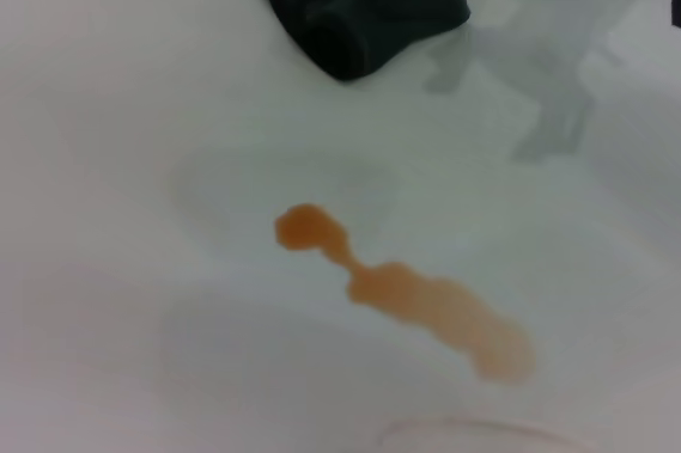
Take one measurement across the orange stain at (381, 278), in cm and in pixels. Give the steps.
True size ≈ 13.1 cm
Opposite edges: (278, 218), (533, 367)
Apparent size = √((533 - 278)² + (367 - 218)²) = 295 px
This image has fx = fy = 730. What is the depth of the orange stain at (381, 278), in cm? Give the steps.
Depth = focal length × true size / apparent size = 730 × 13.1 / 295 = 32.4 cm
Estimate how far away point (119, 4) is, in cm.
42.5
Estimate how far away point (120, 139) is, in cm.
36.0
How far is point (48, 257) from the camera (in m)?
0.312
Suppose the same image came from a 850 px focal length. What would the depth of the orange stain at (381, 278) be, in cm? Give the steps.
Depth = focal length × true size / apparent size = 850 × 13.1 / 295 = 37.7 cm
